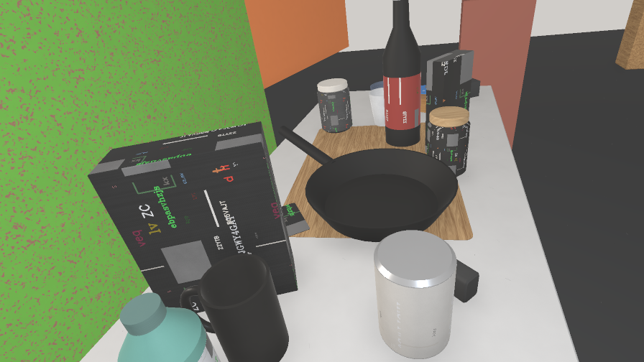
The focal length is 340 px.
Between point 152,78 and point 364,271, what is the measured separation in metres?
0.66

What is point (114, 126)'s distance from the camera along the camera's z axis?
2.274 ft

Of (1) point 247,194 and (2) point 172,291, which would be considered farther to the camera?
(2) point 172,291

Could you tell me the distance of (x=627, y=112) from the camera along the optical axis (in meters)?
2.10

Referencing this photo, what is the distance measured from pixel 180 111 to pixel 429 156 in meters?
0.62

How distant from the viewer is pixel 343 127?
84.5 cm

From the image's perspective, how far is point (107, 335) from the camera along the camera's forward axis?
0.41 meters

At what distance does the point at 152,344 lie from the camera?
259mm

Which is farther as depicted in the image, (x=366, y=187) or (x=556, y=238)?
(x=556, y=238)

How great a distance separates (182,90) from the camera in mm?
870

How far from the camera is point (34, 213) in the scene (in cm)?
56.4

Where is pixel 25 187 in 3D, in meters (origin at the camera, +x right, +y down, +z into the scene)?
(-0.479, 0.011, 0.549)

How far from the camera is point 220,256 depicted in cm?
38.8

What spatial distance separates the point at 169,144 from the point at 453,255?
301 mm

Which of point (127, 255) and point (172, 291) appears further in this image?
point (127, 255)

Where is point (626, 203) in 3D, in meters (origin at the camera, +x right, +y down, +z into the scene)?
(1.252, 0.093, 1.398)

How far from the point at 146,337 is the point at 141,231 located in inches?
5.11
